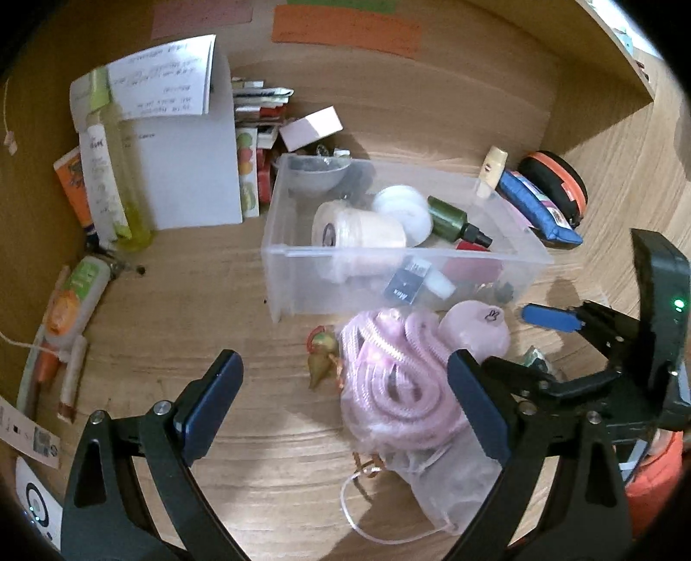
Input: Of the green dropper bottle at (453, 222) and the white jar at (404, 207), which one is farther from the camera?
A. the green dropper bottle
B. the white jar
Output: A. the green dropper bottle
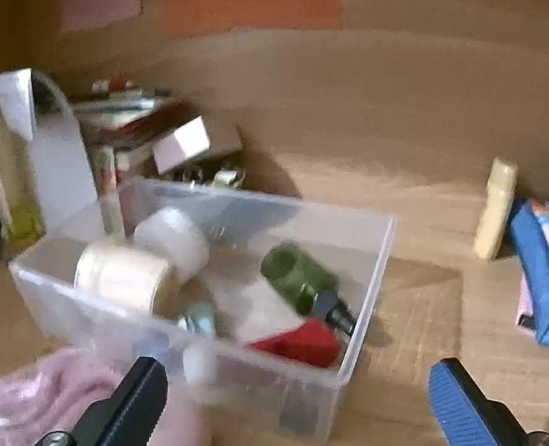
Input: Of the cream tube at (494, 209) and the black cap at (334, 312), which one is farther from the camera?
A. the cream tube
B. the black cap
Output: A. the cream tube
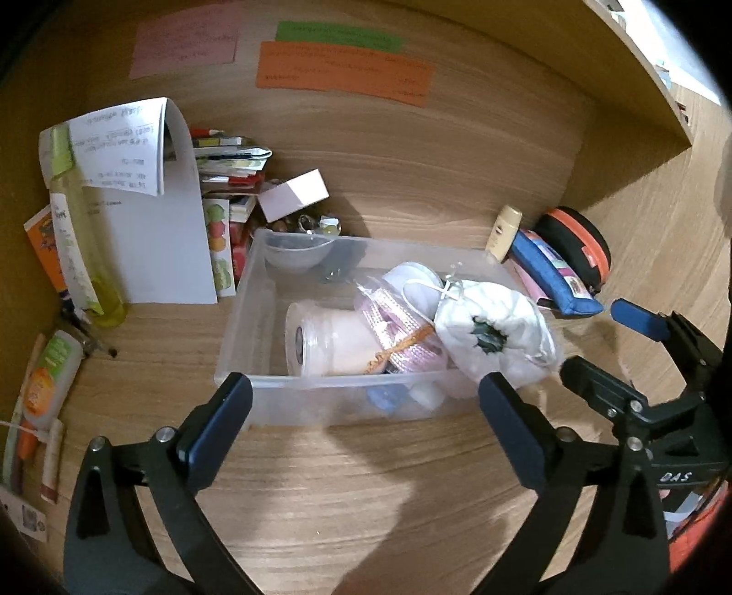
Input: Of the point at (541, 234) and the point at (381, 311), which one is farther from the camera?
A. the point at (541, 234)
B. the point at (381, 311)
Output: A. the point at (541, 234)
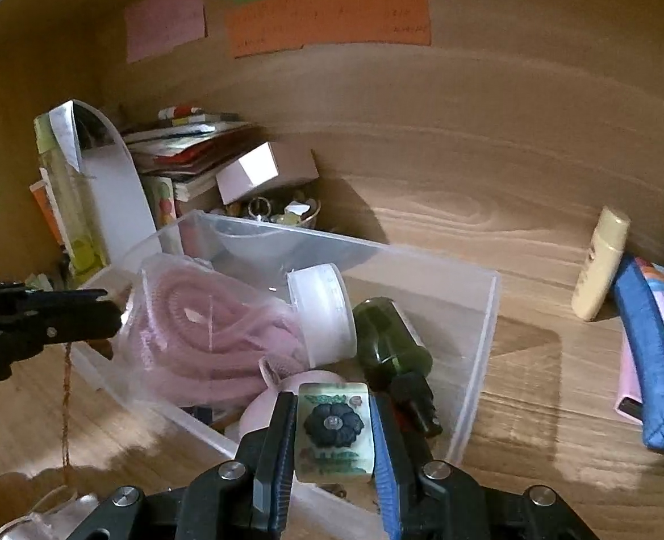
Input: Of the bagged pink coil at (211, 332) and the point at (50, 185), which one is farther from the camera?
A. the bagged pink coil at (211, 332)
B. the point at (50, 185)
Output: B. the point at (50, 185)
